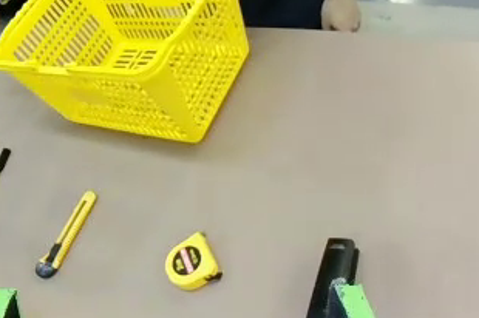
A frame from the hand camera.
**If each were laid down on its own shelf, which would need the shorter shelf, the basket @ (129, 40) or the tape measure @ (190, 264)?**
the tape measure

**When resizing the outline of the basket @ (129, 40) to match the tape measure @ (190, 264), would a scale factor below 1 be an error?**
no

